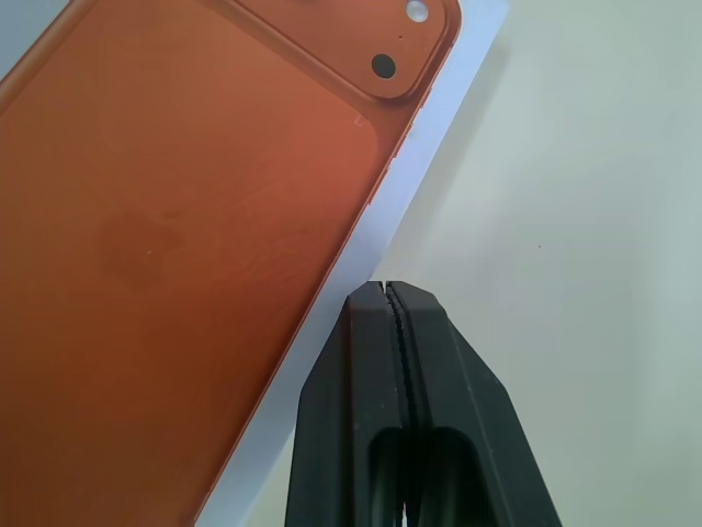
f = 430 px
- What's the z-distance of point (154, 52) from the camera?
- 9.4 cm
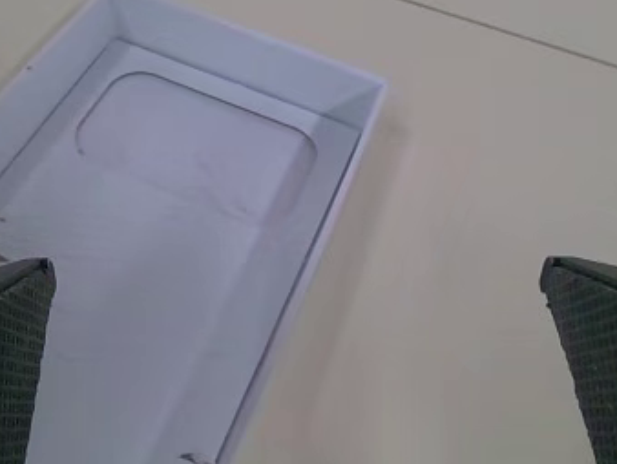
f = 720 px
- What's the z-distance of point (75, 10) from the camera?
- 23.7 cm
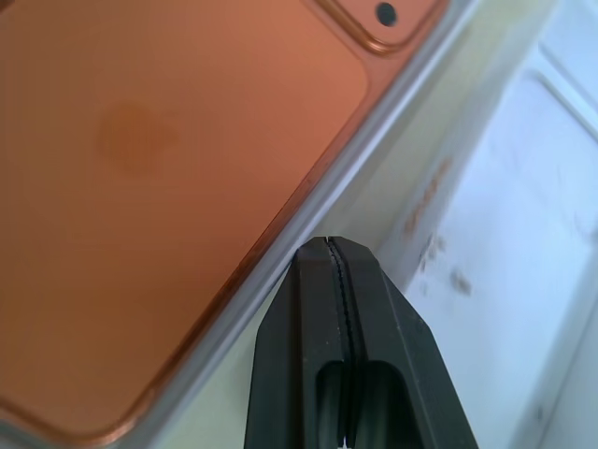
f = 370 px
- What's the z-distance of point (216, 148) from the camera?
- 8.9 cm
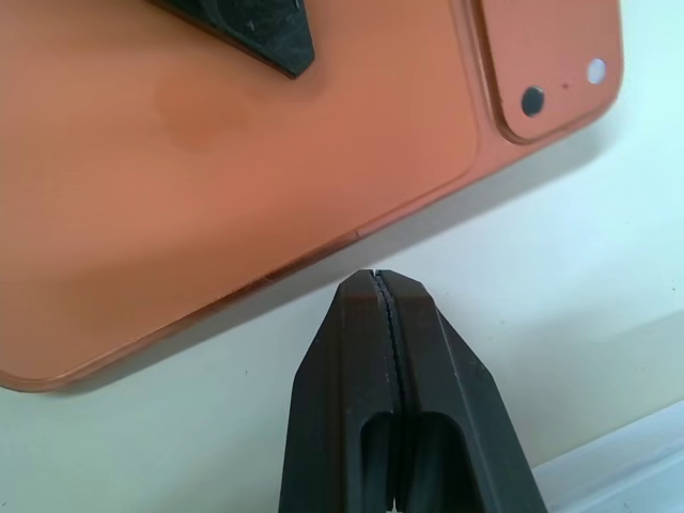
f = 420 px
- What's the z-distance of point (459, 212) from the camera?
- 10.5 cm
